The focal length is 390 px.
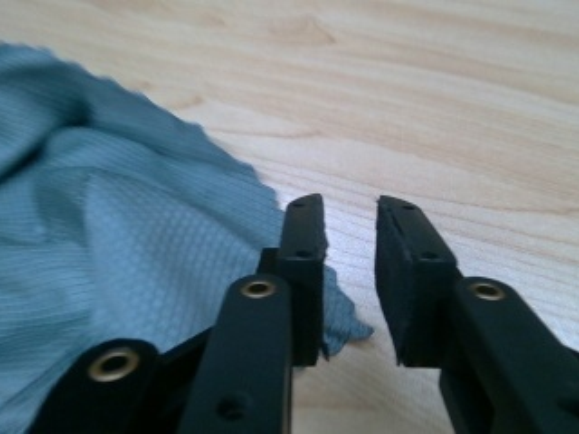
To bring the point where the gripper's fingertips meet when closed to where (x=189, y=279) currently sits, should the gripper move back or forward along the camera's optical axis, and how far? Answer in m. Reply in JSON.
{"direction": "forward", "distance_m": 0.021}

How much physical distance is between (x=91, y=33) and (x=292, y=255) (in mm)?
234

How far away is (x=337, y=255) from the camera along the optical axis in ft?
0.479

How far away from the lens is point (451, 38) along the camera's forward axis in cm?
19.6

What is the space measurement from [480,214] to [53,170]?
177mm

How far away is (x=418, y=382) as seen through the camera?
12.0 centimetres

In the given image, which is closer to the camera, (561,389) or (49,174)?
(561,389)

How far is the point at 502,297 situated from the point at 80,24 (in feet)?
0.912

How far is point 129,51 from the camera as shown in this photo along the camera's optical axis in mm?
227

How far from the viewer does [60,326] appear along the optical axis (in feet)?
0.449

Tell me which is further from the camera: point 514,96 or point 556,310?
point 514,96

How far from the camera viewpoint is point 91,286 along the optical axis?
14.3 cm

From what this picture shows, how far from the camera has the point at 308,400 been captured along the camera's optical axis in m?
0.123

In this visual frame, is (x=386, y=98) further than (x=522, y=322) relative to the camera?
Yes

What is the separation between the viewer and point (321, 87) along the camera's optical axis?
0.191 metres

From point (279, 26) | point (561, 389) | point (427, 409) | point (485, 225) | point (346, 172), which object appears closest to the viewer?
point (561, 389)

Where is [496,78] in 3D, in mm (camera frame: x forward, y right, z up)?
(178, 98, 65)

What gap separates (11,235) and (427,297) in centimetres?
17.0

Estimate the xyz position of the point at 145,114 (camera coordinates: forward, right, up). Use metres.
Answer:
(0.183, -0.065, 0.047)

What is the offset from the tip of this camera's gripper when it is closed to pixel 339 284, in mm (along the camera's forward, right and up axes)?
(29, 1, -18)

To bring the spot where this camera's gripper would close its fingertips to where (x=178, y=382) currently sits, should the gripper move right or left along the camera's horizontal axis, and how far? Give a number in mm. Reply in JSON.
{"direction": "left", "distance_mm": 34}

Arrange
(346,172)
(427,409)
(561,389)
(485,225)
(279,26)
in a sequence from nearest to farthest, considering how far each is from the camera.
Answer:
1. (561,389)
2. (427,409)
3. (485,225)
4. (346,172)
5. (279,26)

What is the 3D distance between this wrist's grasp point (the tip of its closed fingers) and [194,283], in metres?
0.054

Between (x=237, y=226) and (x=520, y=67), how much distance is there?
15.3 cm

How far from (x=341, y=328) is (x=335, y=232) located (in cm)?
3.7

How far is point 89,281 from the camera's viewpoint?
5.69 inches

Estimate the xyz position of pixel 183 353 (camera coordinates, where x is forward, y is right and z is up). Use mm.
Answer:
(64, -17, -22)
